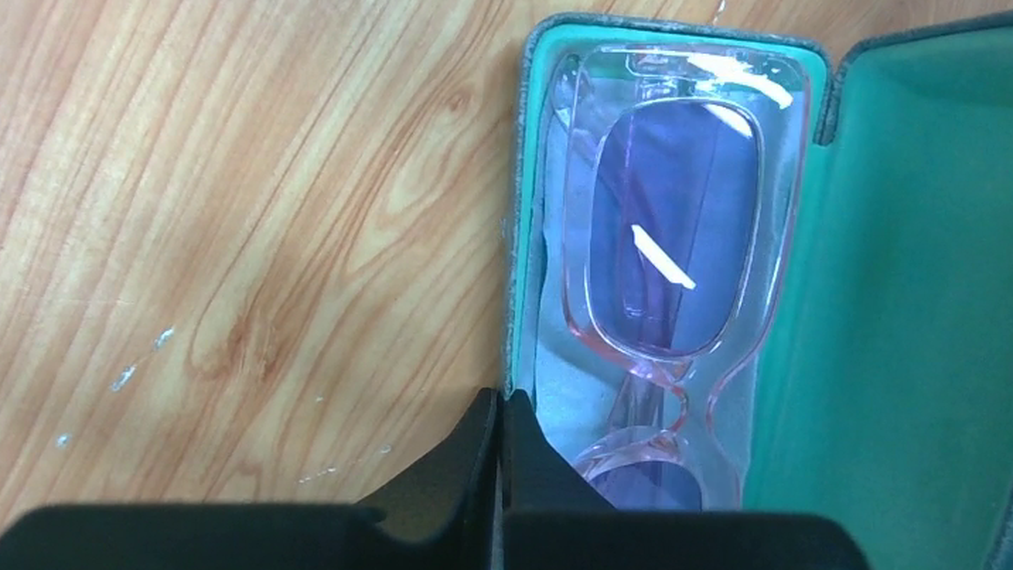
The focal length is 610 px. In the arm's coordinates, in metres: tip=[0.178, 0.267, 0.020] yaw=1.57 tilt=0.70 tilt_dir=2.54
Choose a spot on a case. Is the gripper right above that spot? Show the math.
Case: at (944, 399)
Spot straight below the gripper: (495, 396)
Gap right in the image ≈ 0.067 m
Gap up in the image ≈ 0.014 m
Image right, in the arm's axes = (cos(yaw), sin(yaw)) = (cos(1.57), sin(1.57)) = (0.001, 1.000)
Image up, in the arm's axes = (-sin(yaw), cos(yaw)) = (-1.000, 0.001)
Move = gap right × image right + gap up × image up = 0.067 × (0.001, 1.000) + 0.014 × (-1.000, 0.001) = (-0.014, 0.067) m
Goal = tip + move = (0.178, 0.267) + (-0.014, 0.067) = (0.164, 0.334) m
Length of the move = √((-0.014)² + 0.067²) = 0.068 m
Lined up (within 0.02 m)? 0.068 ≥ 0.02, so no
